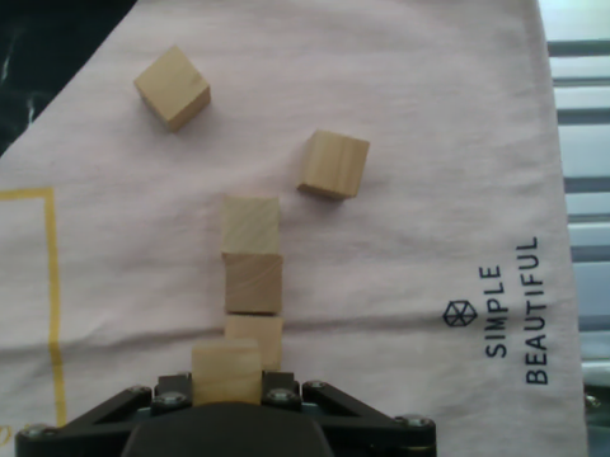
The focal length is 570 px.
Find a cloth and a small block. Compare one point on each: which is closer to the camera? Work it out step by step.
Cloth: at (414, 75), depth ~ 33.3 cm
Small block: at (253, 278), depth ~ 29.9 cm
Depths: 29.9 < 33.3
Closer to the camera: small block
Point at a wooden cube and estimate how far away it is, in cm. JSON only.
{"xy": [262, 328], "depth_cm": 29.9}
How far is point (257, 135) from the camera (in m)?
0.331
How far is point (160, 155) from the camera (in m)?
0.329
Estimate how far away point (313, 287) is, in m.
0.326
